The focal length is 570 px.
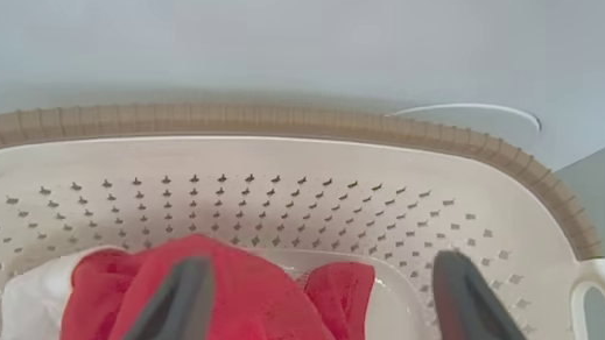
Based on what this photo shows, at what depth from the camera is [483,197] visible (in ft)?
0.72

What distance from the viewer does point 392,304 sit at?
29.6 centimetres

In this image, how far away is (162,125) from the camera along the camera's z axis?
212 millimetres

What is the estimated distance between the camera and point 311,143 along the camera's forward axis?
0.21 metres

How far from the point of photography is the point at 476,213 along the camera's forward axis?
0.23m

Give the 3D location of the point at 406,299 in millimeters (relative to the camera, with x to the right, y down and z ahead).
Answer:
(54, 68, 293)

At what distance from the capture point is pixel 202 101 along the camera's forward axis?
0.23m

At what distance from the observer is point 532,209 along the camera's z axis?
0.20m

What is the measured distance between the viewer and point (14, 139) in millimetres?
198

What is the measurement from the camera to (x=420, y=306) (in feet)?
0.96
